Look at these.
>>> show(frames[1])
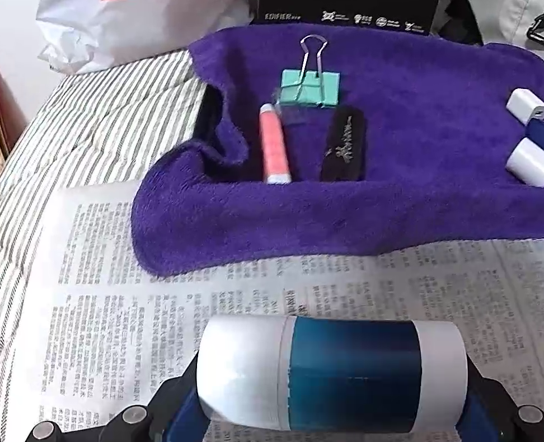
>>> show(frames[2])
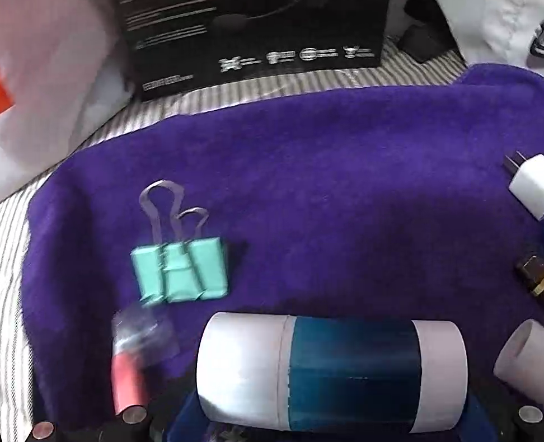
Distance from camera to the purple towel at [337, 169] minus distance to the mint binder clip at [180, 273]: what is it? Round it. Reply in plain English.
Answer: How much farther the purple towel at [337, 169] is than the mint binder clip at [180, 273] from the camera: 4 cm.
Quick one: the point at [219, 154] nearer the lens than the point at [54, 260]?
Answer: Nope
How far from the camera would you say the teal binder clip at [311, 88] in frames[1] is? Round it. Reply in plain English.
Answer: The distance between the camera and the teal binder clip at [311, 88] in frames[1] comes out to 24 cm.
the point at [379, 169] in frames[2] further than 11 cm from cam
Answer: Yep
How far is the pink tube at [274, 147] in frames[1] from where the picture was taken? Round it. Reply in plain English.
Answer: The pink tube at [274, 147] in frames[1] has a depth from the camera of 19 cm.
